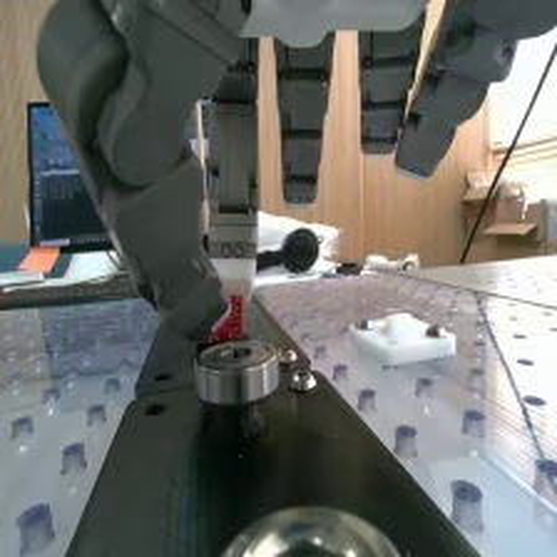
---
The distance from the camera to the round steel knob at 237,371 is 3 inches.
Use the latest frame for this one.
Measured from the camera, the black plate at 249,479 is 3 inches away.
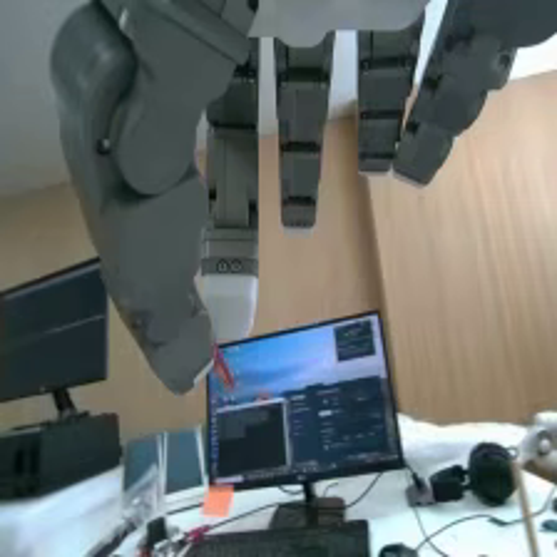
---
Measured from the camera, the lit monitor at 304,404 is 38 inches away.
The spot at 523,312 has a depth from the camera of 95 inches.
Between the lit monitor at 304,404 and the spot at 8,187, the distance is 141 inches.
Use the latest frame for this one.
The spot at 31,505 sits 35 inches from the camera.
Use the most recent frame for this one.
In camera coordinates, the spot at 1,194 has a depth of 129 inches.
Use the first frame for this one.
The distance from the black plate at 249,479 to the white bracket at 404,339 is 4 inches.
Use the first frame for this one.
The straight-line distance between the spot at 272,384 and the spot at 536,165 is 138 inches.
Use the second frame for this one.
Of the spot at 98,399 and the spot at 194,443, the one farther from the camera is the spot at 98,399.
